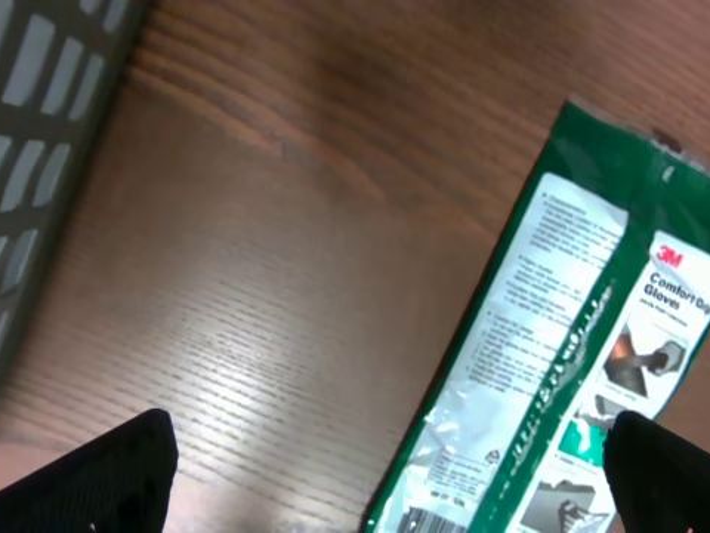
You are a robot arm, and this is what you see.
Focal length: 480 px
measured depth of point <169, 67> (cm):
24
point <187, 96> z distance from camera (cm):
24
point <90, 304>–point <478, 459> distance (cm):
22
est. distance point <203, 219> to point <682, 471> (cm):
22
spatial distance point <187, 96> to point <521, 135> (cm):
17
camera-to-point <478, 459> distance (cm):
26
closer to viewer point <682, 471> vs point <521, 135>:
point <682, 471>
